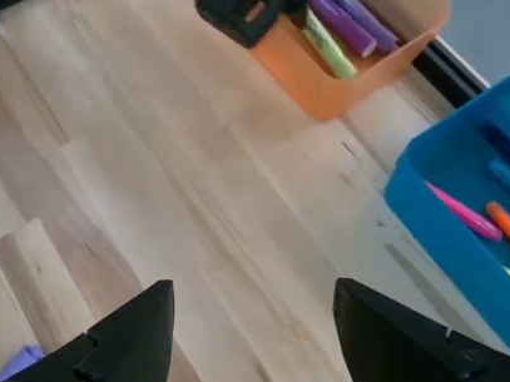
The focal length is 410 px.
Could you estimate how far the purple marker located at (342, 24) is from the fingertips of the gripper?
[A] 76 cm
[B] 163 cm
[C] 36 cm
[C]
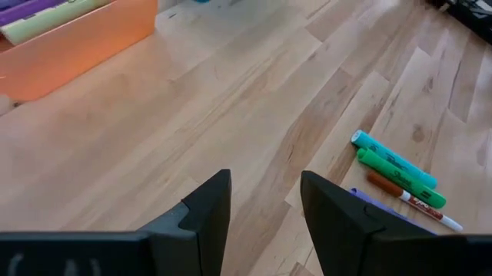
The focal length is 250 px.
Could you estimate how far the orange bin located at (41, 62) is from the fingertips of the gripper?
[A] 23 cm
[B] 14 cm
[A]
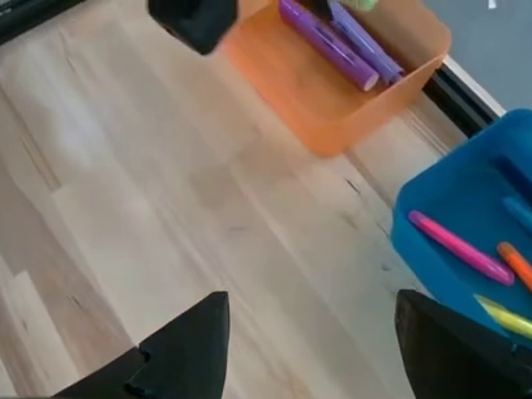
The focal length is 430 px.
Could you estimate how far the purple marker located at (317, 33) is from the fingertips of the gripper?
[A] 34 cm
[B] 16 cm
[A]
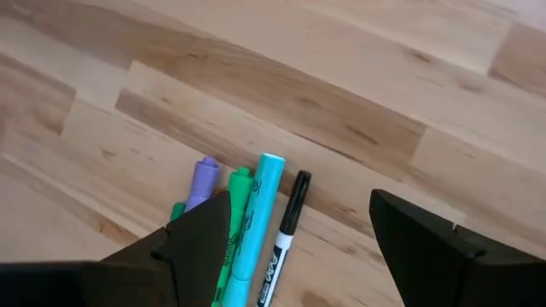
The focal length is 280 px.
Could you estimate how far the black-and-white dry-erase marker located at (288, 224) is from the fingertips of the gripper?
[A] 10 cm
[B] 5 cm
[C] 2 cm
[A]
